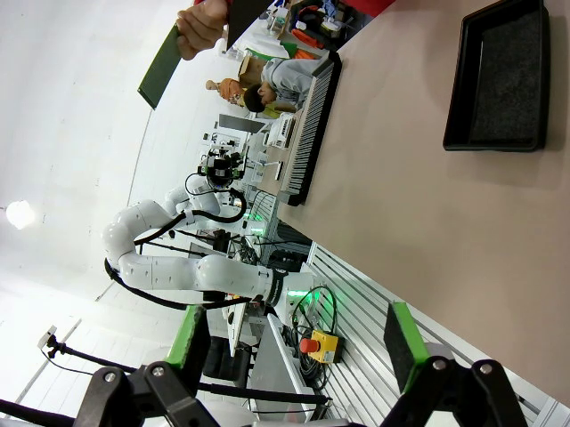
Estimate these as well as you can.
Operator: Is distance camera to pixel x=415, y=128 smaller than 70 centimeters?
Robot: Yes
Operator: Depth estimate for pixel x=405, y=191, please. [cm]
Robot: 44.4 centimeters
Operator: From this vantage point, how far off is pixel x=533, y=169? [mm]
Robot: 231 millimeters
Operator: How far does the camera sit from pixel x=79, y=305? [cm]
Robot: 379.8 centimeters
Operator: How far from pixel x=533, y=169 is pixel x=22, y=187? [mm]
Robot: 6185 millimeters
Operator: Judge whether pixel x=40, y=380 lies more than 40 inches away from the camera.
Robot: Yes
